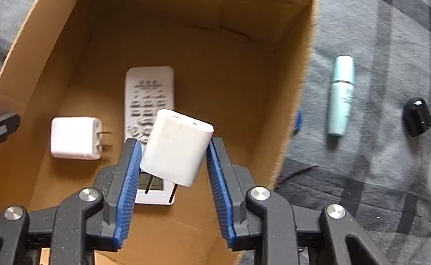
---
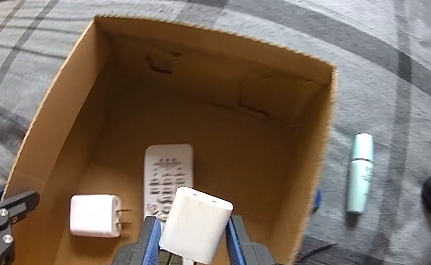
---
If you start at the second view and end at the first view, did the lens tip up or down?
down
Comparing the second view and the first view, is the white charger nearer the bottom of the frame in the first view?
no
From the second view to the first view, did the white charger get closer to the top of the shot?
yes
